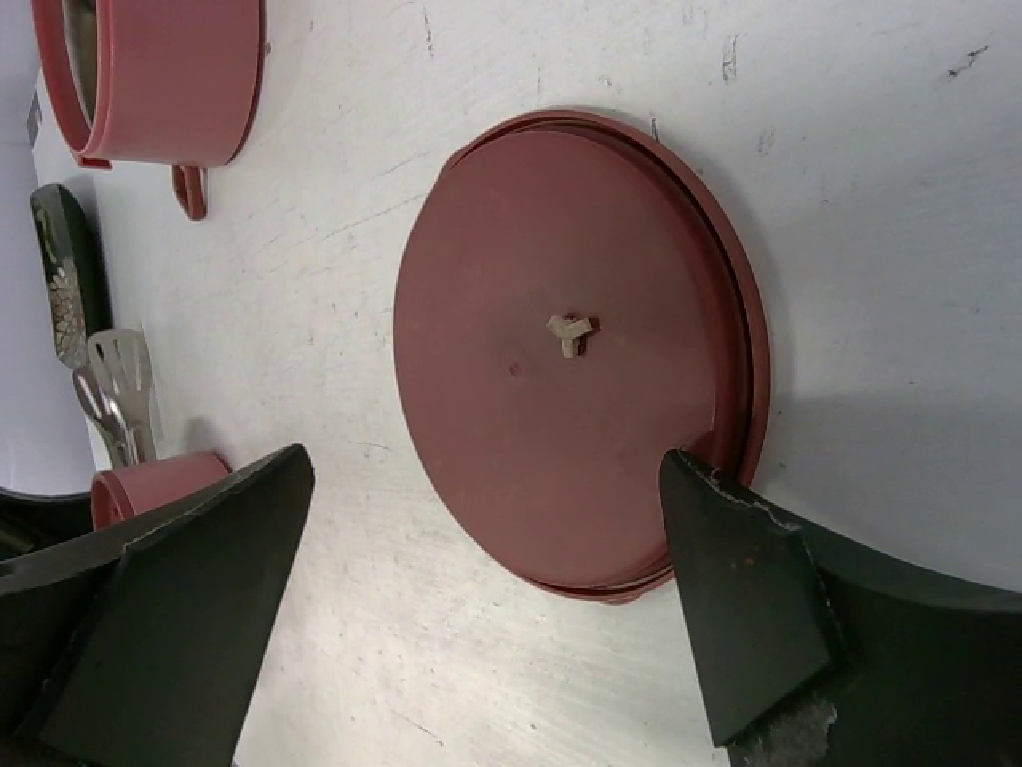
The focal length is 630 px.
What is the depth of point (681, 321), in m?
0.144
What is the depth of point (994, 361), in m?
0.111
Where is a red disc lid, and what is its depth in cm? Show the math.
Location: (572, 331)
Edge pixels: (549, 125), (596, 589)
Span in the image = √((596 − 549)² + (589 − 125)²) = 466 px
Real span ≈ 12.8 cm
Depth = focal length × real span / span in the image = 630 × 12.8 / 466 = 17.3 cm
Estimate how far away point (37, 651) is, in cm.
6.4
